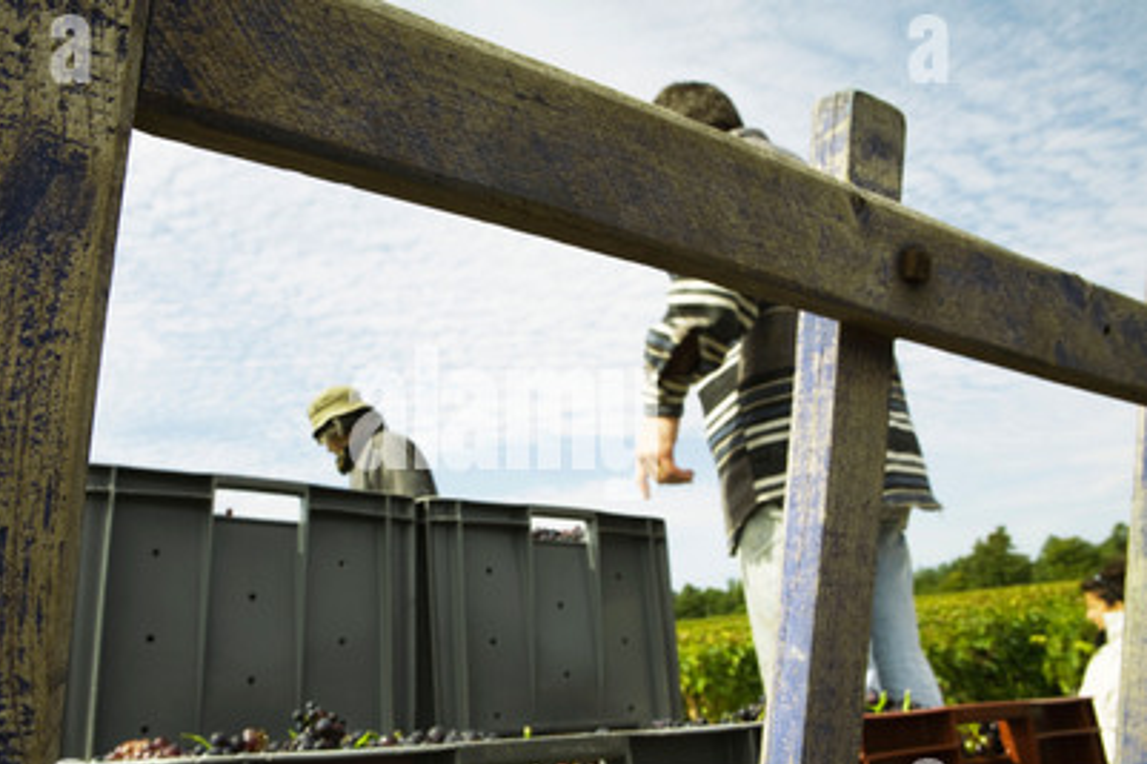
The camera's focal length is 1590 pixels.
The z-distance from the camera to the person wearing cap @ <367, 444> is 15.5 feet.
Between the person in striped sweater @ <756, 444> and the person wearing cap @ <367, 444>, the distance is 4.8 feet.
Measured from the camera, the person in striped sweater is 11.9 feet away.
Measured in 3D, the distance from the spot at <713, 247> to the spot at <510, 671> is 5.9 feet.
Looking through the camera, the spot at <407, 567> is about 12.4 feet away.
The distance from the camera to the spot at <613, 702> comes out to 12.9 feet.
The spot at <713, 247> sits 7.1 feet from the camera.
From the lens, the spot at <510, 671> is about 12.4 feet away.
